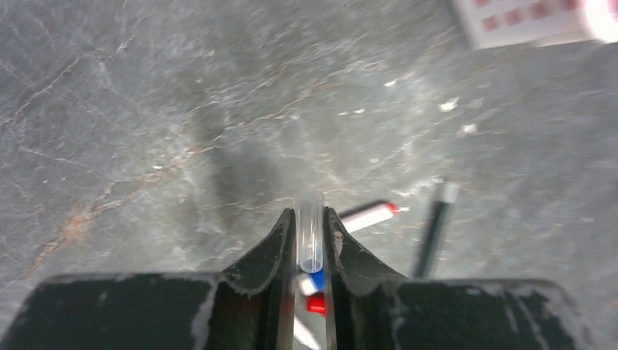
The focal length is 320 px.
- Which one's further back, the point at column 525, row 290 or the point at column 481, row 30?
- the point at column 481, row 30
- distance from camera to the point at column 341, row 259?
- 8.6 cm
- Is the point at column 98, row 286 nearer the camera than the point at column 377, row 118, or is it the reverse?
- the point at column 98, row 286
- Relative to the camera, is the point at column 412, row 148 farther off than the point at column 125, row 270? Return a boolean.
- true
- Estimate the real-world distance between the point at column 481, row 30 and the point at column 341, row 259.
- 17.7 cm
